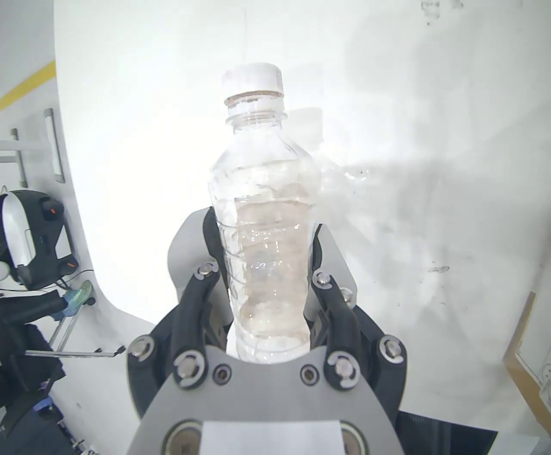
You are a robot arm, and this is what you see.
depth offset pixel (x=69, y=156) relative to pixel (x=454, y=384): 4.5 inches
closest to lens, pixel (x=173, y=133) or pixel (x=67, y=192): Pixel (x=173, y=133)
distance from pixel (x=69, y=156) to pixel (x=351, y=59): 14.1 inches
